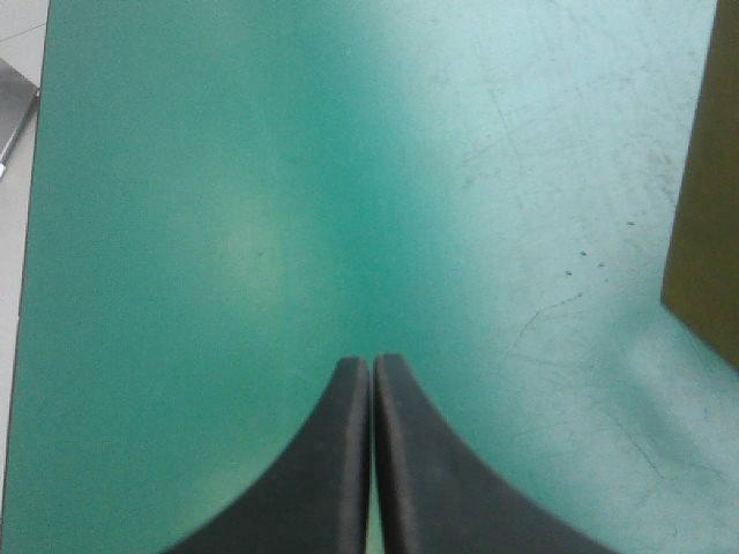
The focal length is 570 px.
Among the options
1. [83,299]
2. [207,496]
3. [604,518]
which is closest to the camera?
[604,518]

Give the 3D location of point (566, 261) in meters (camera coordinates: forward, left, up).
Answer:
(0.316, -0.111, -0.007)

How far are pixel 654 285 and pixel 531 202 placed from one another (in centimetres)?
7.9

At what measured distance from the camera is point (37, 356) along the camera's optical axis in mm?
390

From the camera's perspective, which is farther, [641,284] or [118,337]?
[118,337]

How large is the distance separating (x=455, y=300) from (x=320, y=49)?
22.5 centimetres

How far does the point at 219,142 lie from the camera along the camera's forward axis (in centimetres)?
42.0

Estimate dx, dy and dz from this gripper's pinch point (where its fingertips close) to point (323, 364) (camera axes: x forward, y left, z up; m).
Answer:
(0.211, 0.025, -0.036)

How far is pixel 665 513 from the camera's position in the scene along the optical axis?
260 mm

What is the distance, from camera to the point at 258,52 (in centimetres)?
44.6

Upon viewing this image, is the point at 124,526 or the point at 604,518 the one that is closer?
the point at 604,518

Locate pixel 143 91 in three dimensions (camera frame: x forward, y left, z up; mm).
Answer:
(463, 178, 127)

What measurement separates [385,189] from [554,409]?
0.164 metres

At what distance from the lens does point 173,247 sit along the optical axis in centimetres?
39.4

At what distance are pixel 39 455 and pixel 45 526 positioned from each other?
0.043 m

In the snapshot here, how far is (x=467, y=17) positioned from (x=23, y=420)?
1.317 feet

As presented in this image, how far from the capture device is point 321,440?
0.275 feet

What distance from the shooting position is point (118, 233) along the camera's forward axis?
1.353 feet

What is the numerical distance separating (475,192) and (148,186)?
0.783 feet

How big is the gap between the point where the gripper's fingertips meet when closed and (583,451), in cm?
20.0

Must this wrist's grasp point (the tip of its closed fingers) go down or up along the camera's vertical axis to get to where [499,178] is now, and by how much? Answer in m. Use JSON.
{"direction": "up", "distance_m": 0.074}

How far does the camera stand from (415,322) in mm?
326

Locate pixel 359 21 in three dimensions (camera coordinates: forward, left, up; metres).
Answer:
(0.429, 0.004, 0.170)

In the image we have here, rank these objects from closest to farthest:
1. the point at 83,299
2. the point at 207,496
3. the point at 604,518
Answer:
1. the point at 604,518
2. the point at 207,496
3. the point at 83,299

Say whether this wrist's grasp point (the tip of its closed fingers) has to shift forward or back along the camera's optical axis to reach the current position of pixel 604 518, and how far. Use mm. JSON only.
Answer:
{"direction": "forward", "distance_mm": 145}

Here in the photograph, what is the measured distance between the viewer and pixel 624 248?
1.019 ft
